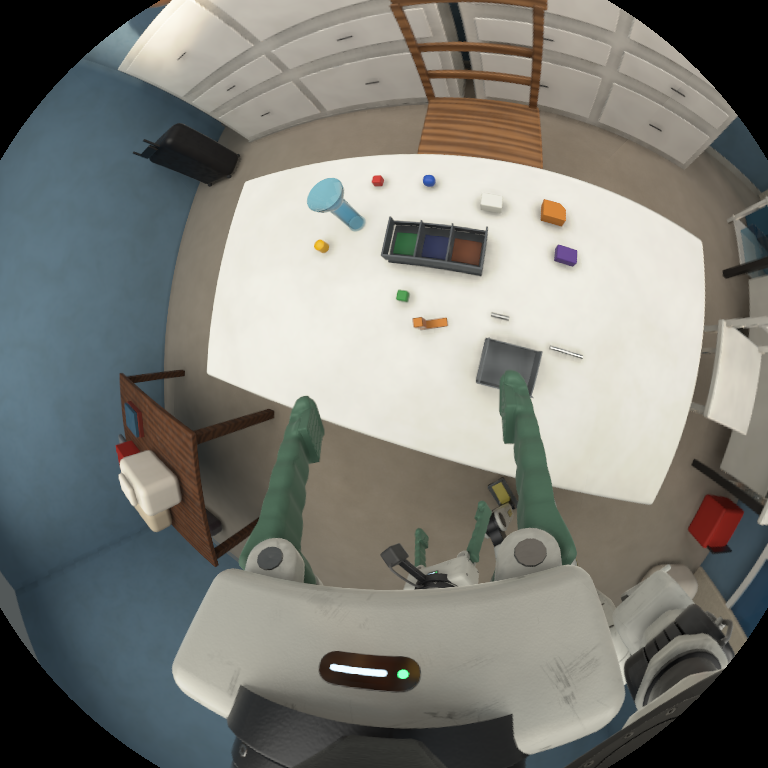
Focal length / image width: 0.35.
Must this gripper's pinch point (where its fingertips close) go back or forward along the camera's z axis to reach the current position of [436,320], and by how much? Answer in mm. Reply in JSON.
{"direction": "forward", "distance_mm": 448}

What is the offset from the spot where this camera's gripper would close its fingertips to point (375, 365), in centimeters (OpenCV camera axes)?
(-3.8, -6.2, 52.1)

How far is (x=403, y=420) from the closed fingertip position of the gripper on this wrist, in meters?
0.521

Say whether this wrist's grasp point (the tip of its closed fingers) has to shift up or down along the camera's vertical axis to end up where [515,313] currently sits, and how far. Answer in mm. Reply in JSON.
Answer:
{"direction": "up", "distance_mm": 180}

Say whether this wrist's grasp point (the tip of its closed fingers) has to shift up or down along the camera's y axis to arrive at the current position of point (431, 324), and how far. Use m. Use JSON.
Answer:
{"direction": "up", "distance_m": 0.157}

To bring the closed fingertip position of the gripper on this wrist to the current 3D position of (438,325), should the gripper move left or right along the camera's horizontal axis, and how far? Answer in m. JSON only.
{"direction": "right", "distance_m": 0.115}

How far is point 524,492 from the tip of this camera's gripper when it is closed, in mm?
105

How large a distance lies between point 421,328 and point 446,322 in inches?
2.60

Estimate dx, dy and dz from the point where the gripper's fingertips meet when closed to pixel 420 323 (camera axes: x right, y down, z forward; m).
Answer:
(0.064, -0.146, 0.394)

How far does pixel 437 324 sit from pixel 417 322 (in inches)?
3.04

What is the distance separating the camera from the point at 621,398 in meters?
0.488

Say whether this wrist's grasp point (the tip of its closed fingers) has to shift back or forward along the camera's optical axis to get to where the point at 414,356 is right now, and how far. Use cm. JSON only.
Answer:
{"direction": "forward", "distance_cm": 48.3}

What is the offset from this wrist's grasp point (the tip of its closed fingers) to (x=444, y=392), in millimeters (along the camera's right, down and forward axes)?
(133, 7, 469)

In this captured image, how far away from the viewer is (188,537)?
54.16 inches

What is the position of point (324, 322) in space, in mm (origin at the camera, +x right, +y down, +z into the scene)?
(-168, -174, 731)

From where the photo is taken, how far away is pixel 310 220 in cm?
70.9

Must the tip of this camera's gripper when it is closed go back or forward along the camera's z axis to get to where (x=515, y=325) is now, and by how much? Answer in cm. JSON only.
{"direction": "forward", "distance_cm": 39.2}

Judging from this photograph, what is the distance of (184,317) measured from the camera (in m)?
2.103

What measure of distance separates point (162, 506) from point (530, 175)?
2216 millimetres

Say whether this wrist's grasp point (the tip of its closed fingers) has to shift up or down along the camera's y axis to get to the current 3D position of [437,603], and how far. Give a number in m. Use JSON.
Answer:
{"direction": "down", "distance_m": 0.031}
